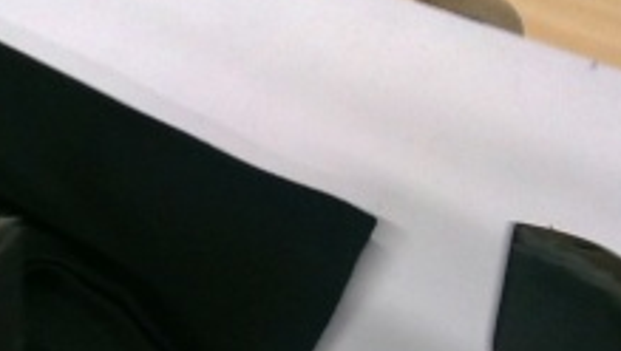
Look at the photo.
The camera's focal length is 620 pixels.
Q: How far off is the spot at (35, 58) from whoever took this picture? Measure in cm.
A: 24.3
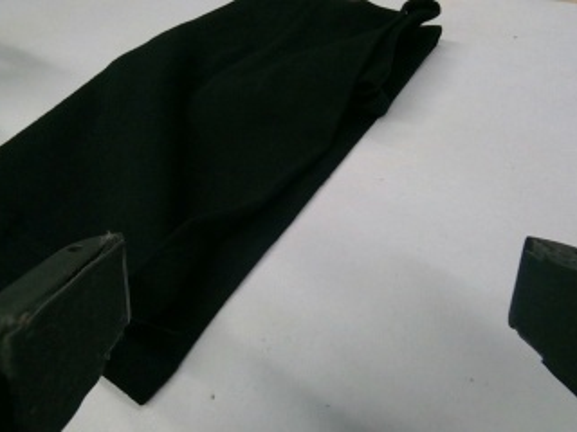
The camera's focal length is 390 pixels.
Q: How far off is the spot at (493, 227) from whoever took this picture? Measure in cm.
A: 18.2
